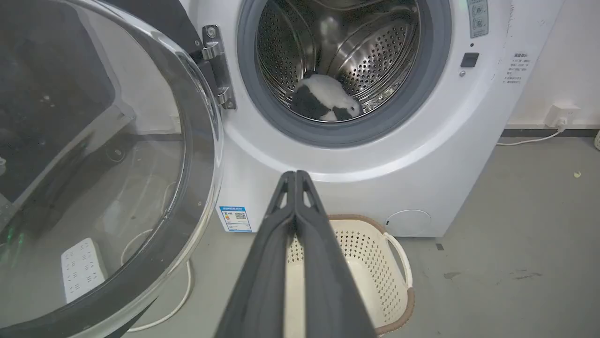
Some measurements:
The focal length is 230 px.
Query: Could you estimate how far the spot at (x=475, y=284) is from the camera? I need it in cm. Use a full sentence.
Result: In this image, the depth of the spot at (x=475, y=284) is roughly 54.1 centimeters.
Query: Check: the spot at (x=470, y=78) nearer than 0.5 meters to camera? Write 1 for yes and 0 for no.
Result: 1
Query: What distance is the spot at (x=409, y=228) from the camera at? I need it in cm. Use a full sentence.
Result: The camera is separated from the spot at (x=409, y=228) by 59.7 centimeters.
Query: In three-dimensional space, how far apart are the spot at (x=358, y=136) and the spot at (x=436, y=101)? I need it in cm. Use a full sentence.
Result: Measured in 3D, the distance from the spot at (x=358, y=136) to the spot at (x=436, y=101) is 14.9 centimeters.
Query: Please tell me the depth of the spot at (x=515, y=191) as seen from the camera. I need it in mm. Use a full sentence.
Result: The spot at (x=515, y=191) is at a depth of 758 millimeters.
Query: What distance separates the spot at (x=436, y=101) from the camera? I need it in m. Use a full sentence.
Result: Along the camera's viewing axis, the spot at (x=436, y=101) is 0.401 meters out.
